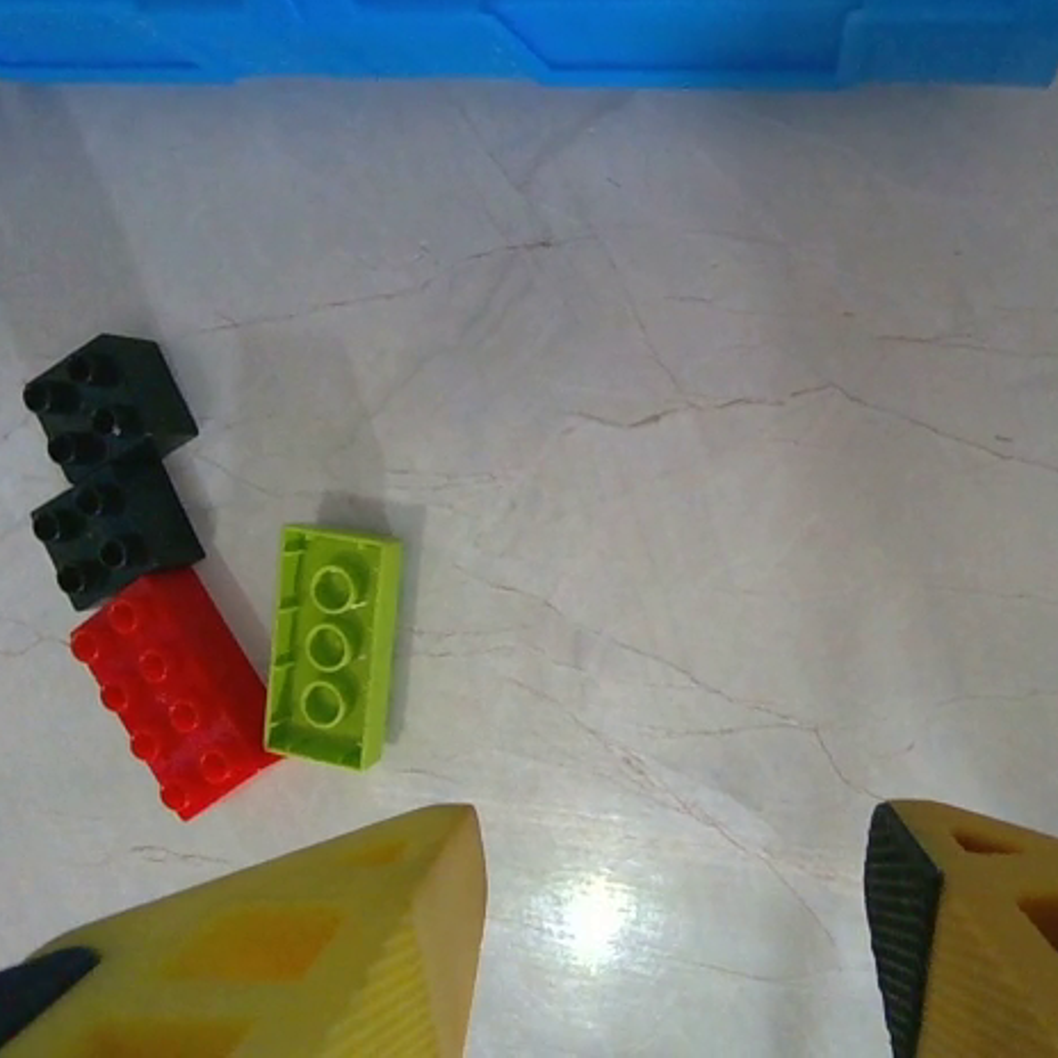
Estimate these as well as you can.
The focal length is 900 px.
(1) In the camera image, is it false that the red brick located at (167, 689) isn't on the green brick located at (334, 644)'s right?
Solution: no
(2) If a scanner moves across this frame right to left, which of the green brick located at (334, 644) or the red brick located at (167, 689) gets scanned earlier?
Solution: the green brick
